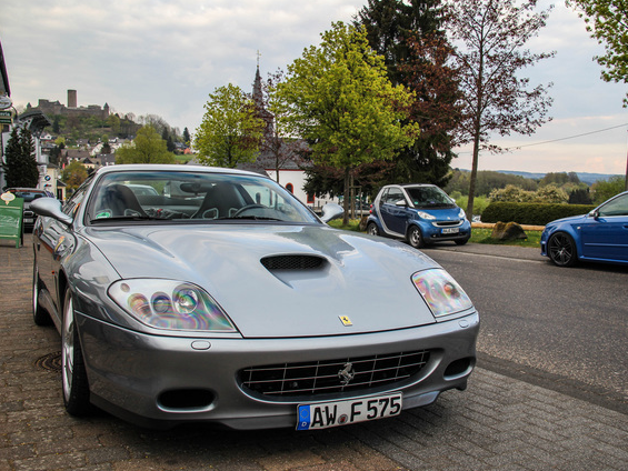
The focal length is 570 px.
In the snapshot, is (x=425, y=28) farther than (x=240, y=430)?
Yes

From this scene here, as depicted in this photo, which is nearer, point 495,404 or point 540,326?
point 495,404

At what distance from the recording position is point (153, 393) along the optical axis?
230 cm

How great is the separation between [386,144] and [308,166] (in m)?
19.2

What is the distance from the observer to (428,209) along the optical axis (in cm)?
1520

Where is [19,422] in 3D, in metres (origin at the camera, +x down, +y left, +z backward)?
(0.94, 1.48, -2.91)

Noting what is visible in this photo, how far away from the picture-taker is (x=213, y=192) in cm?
407

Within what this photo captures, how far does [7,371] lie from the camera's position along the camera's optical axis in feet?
12.4

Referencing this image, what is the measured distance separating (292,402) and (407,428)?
2.56ft

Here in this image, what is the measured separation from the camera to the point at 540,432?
289 cm

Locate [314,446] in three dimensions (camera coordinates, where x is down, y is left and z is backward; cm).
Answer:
(97, 0, -265)

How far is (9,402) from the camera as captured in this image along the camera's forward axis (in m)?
3.20

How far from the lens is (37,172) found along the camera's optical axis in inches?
1881

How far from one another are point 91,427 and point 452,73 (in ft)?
60.3

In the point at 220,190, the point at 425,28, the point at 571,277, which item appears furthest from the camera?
the point at 425,28

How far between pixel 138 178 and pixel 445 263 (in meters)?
7.77

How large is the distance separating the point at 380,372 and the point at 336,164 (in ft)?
75.5

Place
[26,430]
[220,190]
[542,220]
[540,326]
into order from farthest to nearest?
[542,220]
[540,326]
[220,190]
[26,430]

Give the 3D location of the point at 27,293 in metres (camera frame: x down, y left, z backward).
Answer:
(0.71, 3.49, -7.04)

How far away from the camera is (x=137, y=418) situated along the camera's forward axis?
240cm

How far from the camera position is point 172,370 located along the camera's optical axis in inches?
89.3

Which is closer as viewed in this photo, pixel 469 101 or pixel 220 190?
pixel 220 190

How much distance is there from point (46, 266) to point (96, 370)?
205 cm
